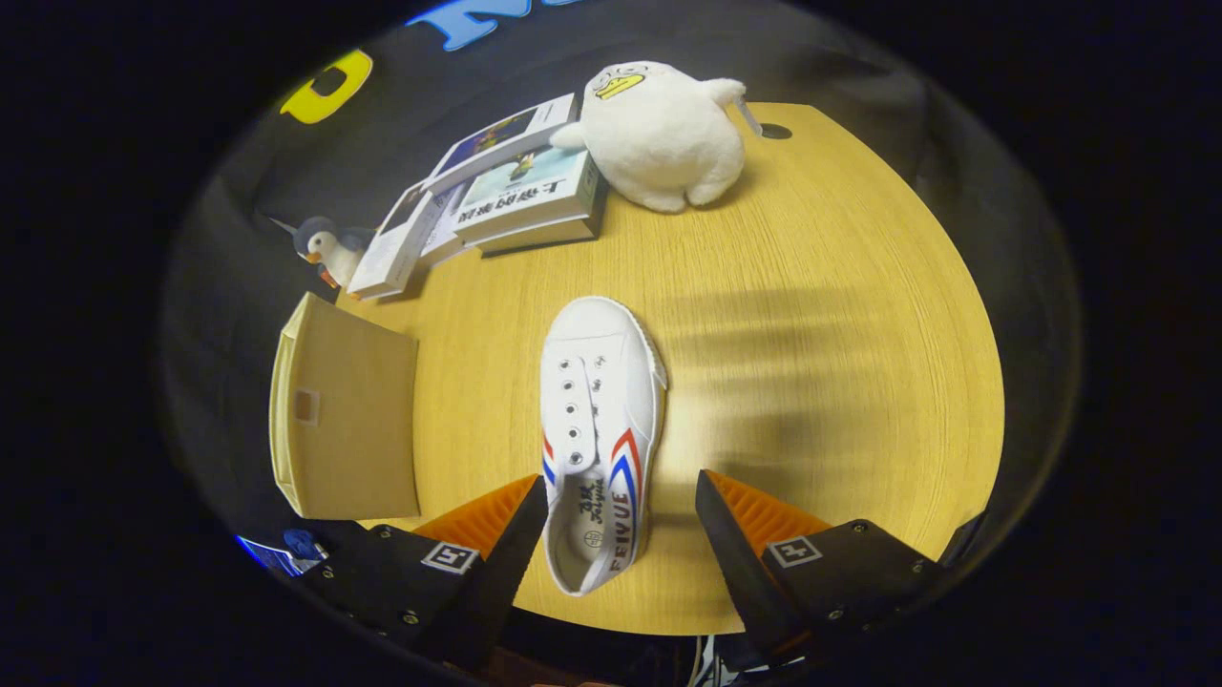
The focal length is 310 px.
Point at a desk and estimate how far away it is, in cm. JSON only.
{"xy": [811, 286], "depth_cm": 21.8}
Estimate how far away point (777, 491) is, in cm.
17.7
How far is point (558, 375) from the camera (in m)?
0.219
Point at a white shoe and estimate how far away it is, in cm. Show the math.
Pixel: (597, 429)
Opposite edges: (542, 446), (657, 446)
Apparent span = 657 - 542 = 115 px
True span ≈ 7.7 cm
Distance = focal length * true span / apparent span = 310 * 7.7 / 115 = 20.8 cm
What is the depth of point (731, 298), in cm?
24.0
